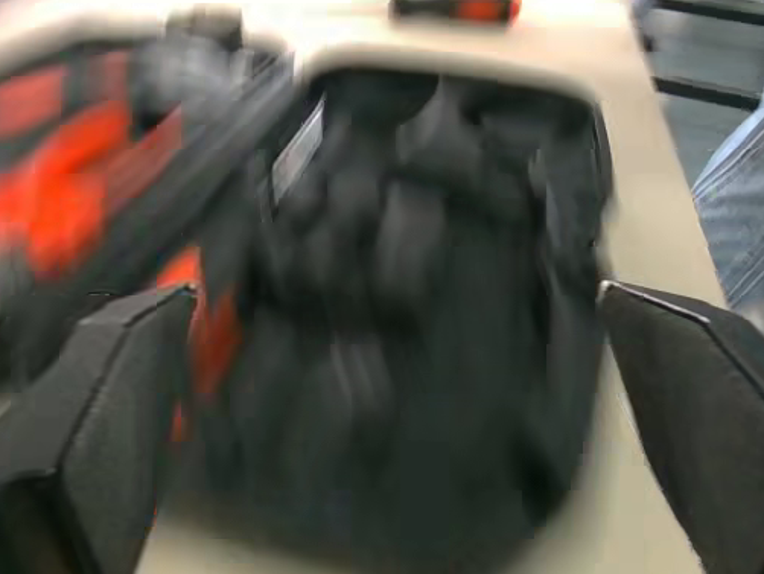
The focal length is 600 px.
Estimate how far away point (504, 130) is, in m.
0.270
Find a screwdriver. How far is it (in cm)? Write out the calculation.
Location: (484, 5)
Edge pixels: (390, 5), (519, 7)
Apparent size = √((519 − 390)² + (7 − 5)²) = 129 px
Physical size ≈ 9.2 cm
Distance from the camera = focal length × physical size ÷ apparent size = 600 × 9.2 ÷ 129 = 42.8 cm
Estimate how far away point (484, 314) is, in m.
0.195
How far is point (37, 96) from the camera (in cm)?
26.3
